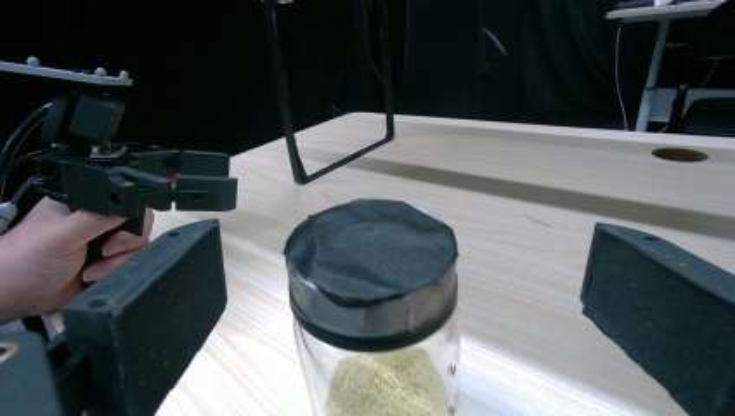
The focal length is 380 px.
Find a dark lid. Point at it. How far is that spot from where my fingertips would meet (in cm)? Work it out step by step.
Where the fingertips would meet: pixel (396, 229), depth: about 11.2 cm
Dark lid: pixel (371, 250), depth: about 11.6 cm
Forward = object depth - fingertip depth = 11.6 - 11.2 = 0.4 cm
Right of the fingertips: about -0.7 cm
Down from the fingertips: about 0.7 cm
Total distance = sqrt(forward^2 + right^2 + down^2) = sqrt(0.4^2 + (-0.7)^2 + 0.7^2) = 1.1 cm
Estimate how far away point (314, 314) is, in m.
0.108
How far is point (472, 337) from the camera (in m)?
0.218
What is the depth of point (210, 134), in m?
1.291
